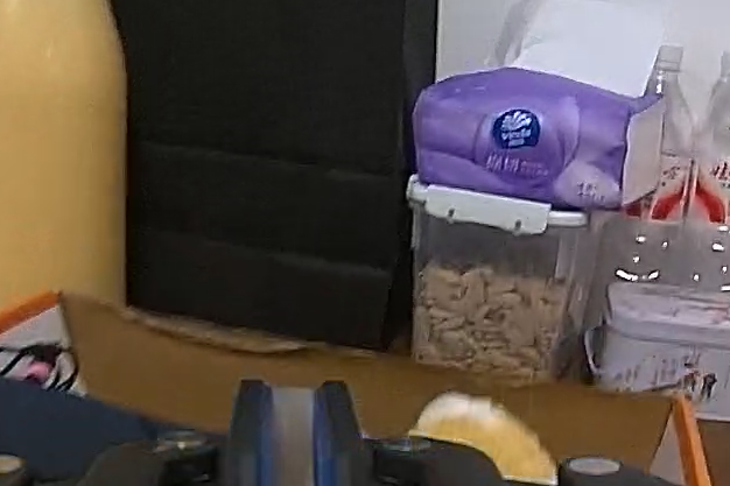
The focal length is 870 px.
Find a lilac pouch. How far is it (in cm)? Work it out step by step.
Location: (511, 132)
Edge pixels: (526, 198), (548, 73)
Size in the image = √((548 − 526)² + (198 − 73)²) = 127 px
Real size ≈ 7.6 cm
Depth = focal length × real size ÷ size in the image = 870 × 7.6 ÷ 127 = 52.1 cm
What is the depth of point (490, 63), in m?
0.58
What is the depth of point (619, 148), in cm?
46.1
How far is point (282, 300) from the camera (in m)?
0.59
